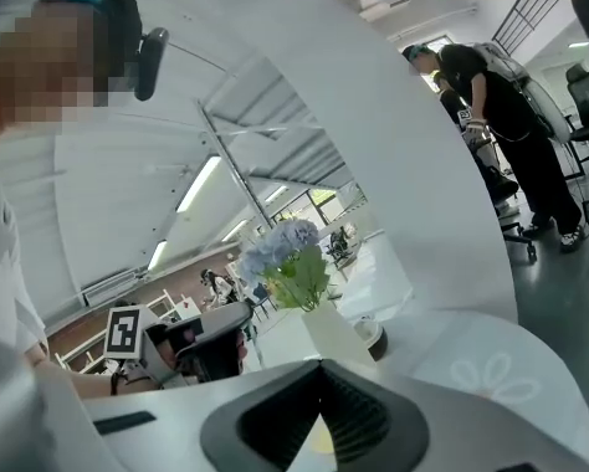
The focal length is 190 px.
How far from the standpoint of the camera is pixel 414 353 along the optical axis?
276 mm

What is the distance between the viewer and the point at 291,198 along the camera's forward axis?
3.977 metres

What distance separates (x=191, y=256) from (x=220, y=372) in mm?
4547

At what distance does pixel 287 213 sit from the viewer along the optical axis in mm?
3927

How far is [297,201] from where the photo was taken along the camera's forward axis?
3.980 metres

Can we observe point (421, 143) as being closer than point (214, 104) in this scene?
Yes

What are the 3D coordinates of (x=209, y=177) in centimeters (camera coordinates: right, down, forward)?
(-134.6, -94.8, 289.3)

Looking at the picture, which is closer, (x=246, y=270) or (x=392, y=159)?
(x=246, y=270)

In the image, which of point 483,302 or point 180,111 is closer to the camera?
point 483,302

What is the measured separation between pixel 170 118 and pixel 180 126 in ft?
0.564

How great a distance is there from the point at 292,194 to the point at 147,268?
368.7cm

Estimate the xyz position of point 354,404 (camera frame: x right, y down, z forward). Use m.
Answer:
(0.025, 0.073, 0.059)

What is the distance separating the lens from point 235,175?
2.721 feet

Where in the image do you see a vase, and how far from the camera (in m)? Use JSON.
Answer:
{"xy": [334, 337], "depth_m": 0.244}

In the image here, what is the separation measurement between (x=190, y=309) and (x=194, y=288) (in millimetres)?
498

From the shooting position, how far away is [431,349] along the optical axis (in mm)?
258

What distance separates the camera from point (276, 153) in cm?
86.8

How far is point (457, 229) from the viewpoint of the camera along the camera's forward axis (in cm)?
31.3
